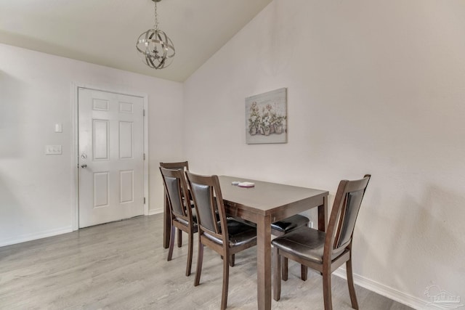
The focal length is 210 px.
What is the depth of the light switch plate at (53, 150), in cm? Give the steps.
Opposite edges: (45, 150), (61, 150)
True span ≈ 21.3 cm
Span in the image = 61 − 45 = 16 px
Depth = focal length × true span / span in the image = 210 × 21.3 / 16 = 279.6 cm
